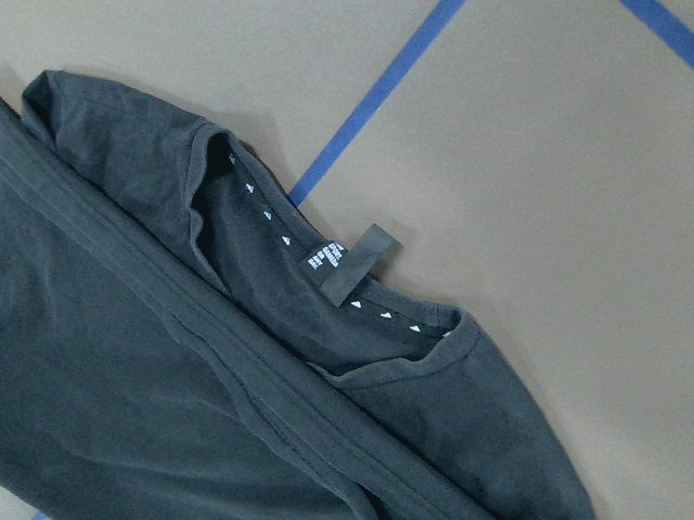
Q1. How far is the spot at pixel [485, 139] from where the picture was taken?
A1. I'd say 261 millimetres.

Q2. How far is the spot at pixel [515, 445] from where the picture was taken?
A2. I'd say 291 millimetres.

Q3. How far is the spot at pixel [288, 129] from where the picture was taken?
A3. I'd say 298 millimetres.

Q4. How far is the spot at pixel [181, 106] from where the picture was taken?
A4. I'd say 320 millimetres.

